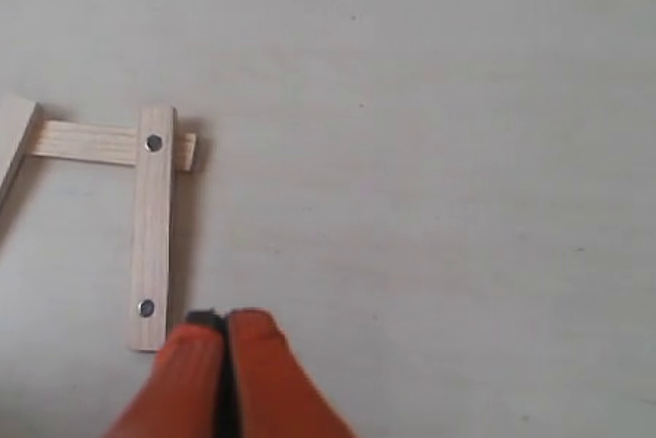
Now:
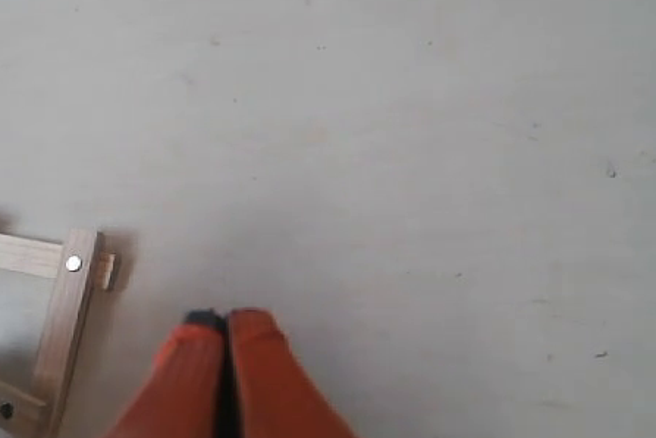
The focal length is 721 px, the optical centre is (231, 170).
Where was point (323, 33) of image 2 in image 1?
out of view
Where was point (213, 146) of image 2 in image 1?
[319, 64]
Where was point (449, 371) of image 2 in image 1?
[551, 352]
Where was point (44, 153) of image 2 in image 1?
[128, 39]
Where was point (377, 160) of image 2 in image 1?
[505, 112]
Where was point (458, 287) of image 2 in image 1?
[576, 264]
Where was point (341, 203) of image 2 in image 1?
[455, 151]
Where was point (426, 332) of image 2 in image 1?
[531, 307]
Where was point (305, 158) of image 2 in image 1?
[423, 95]
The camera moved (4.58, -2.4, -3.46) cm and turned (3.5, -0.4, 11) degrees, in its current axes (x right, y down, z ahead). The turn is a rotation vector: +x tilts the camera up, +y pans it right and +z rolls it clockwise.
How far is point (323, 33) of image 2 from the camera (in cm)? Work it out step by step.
Same point in image 1: out of view, so can't triangulate
Estimated depth ≈ 38.6 cm
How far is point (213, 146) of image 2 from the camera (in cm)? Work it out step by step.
Same point in image 1: (319, 64)
Lens distortion: small
Without the rotation = (319, 64) rotated by (-3.5, 0.4, -11) degrees = (306, 93)
Parallax in x = 306 - 213 = 93 px
Pixels from centre = 306 - 231 = 75 px
Depth = (focal length * move right - pixels from centre * move ahead) / parallax = (721 * 4.58 - 75 * (-3.46)) / 93 = (3302.18 - (-259.5)) / 93 = 3561.68 / 93 = 38.3 cm
